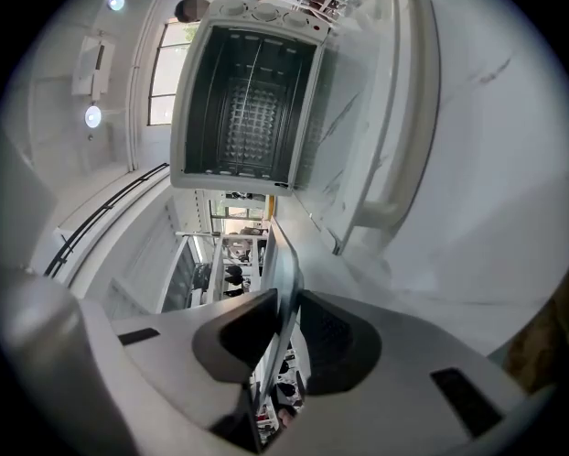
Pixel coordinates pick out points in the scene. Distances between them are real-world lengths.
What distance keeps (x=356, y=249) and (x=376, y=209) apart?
0.067 metres

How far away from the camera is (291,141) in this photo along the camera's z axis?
26.8cm

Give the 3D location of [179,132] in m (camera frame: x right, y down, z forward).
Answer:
(-0.193, -0.172, 0.187)

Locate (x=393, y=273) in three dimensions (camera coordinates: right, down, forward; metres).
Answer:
(0.089, 0.038, 0.092)

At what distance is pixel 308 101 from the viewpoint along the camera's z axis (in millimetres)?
204

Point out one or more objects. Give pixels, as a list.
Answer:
- wire rack (243,115)

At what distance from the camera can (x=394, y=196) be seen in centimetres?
8.2

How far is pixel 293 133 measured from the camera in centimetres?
26.2

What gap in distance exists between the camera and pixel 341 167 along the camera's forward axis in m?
0.165

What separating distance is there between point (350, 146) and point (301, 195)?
16.1 cm

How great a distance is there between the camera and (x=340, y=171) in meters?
0.167

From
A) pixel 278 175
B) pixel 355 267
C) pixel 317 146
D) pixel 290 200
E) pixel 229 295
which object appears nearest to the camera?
pixel 355 267

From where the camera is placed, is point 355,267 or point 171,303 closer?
point 355,267

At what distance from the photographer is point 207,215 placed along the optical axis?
196.03 inches

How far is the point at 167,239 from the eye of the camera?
269.5 cm

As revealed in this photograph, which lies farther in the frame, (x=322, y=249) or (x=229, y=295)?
(x=229, y=295)

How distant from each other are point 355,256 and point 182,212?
170.79 inches

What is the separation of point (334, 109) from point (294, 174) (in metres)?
0.142
